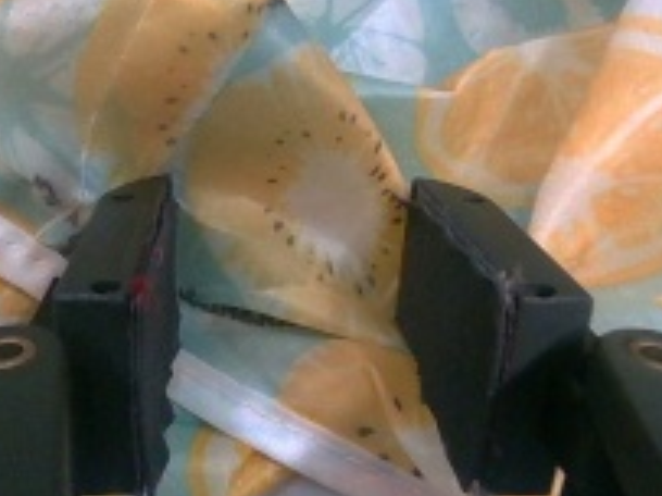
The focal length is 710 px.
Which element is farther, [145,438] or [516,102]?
[516,102]

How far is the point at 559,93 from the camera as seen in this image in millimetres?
116

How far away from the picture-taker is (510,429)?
0.269 feet

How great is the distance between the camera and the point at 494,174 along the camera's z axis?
11.7 centimetres

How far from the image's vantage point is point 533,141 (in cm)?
11.7

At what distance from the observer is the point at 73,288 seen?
0.07 metres

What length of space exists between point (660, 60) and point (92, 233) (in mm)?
76

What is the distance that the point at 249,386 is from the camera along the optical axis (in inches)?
3.61

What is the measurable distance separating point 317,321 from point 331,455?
0.02 m

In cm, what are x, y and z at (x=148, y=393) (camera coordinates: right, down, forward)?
(-2.0, 1.6, 7.6)

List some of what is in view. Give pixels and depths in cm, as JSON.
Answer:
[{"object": "cloth bag", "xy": [595, 151], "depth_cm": 10.0}]

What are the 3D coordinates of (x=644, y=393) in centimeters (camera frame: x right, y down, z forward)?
(2.8, 1.3, 7.0)

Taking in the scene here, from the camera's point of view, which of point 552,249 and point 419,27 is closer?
point 552,249

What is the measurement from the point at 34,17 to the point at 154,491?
5.4 cm

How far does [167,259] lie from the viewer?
8.3cm

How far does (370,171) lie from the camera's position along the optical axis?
0.09 meters

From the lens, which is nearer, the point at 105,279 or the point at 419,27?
the point at 105,279
